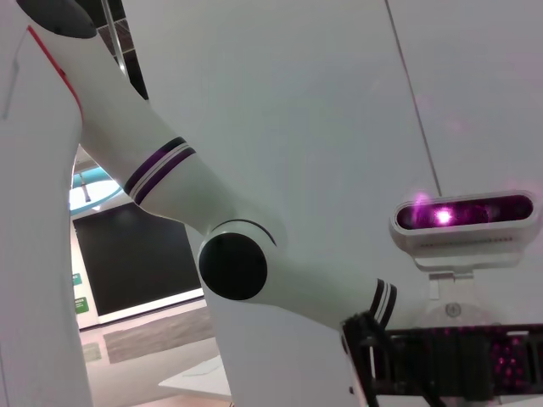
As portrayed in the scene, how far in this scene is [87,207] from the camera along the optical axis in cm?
419.1

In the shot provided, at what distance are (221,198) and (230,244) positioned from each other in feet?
0.249

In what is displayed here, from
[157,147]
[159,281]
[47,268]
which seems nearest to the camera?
[47,268]

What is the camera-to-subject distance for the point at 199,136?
76.6cm

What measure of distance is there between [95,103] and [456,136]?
495 millimetres

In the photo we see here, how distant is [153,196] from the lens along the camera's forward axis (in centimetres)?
47.7

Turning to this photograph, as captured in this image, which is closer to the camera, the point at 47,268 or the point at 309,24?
the point at 47,268

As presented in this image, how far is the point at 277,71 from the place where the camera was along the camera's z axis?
2.480ft

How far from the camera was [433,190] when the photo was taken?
72.8 cm

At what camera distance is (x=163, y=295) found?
4.457 m

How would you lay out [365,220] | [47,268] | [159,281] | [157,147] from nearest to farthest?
[47,268] → [157,147] → [365,220] → [159,281]

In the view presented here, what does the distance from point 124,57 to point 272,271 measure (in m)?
3.864

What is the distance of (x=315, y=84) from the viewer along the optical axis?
0.749 meters

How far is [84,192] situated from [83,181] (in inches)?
3.54

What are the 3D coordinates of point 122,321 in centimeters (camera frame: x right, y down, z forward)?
(-131.5, 99.2, 439.2)

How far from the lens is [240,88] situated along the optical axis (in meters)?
0.762

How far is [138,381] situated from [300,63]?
9.317 feet

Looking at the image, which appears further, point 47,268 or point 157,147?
point 157,147

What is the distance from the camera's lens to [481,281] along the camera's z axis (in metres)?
0.742

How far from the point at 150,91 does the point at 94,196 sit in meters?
3.537

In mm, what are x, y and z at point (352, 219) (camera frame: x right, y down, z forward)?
(109, 20, 742)

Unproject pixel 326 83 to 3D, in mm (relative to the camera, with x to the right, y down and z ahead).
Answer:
(71, -177, 747)
